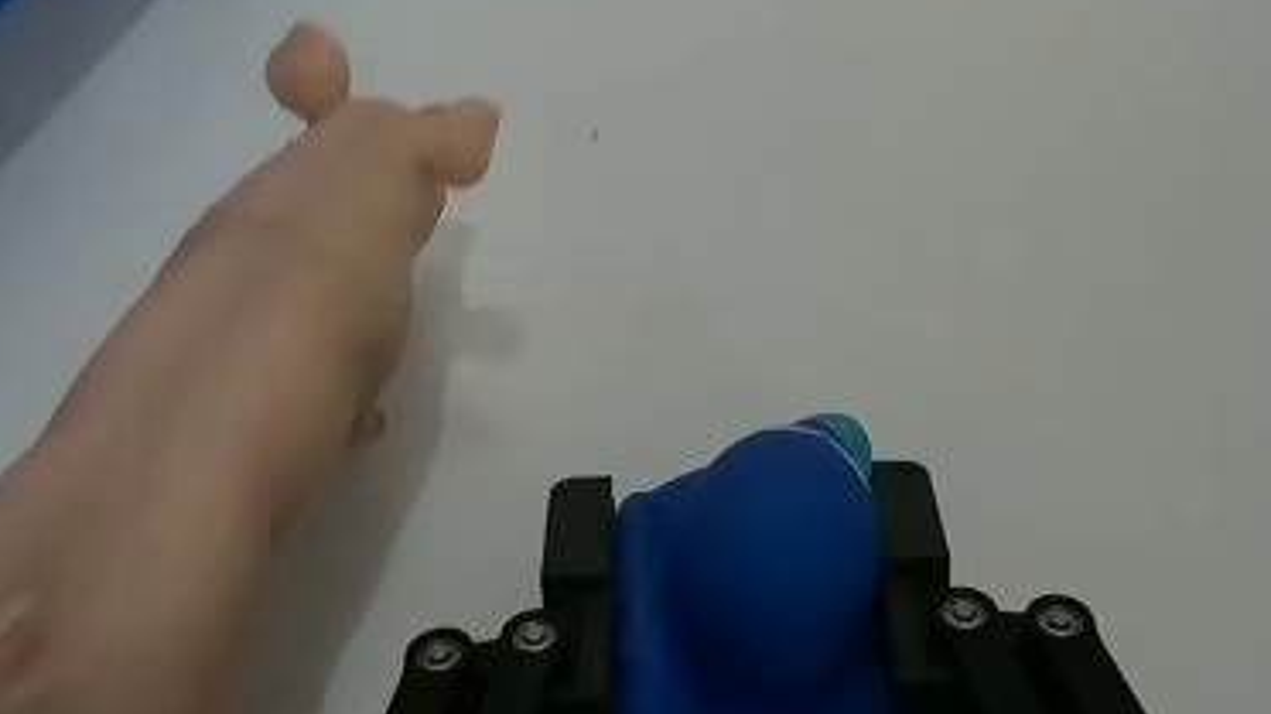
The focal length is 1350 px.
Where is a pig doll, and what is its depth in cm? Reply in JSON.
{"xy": [97, 592], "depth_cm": 12.3}
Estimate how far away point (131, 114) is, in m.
0.21
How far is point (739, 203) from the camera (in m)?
0.23
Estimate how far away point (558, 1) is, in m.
0.25
